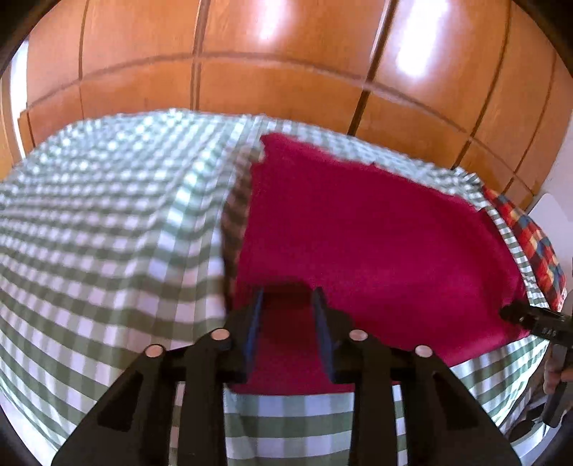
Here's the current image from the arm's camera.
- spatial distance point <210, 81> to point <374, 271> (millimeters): 506
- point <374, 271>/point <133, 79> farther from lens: point <133, 79>
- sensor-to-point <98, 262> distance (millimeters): 144
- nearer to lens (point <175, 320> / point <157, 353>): point <157, 353>
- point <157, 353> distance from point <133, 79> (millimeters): 608
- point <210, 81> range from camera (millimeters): 387
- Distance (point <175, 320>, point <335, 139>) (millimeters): 406
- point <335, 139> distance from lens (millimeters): 396
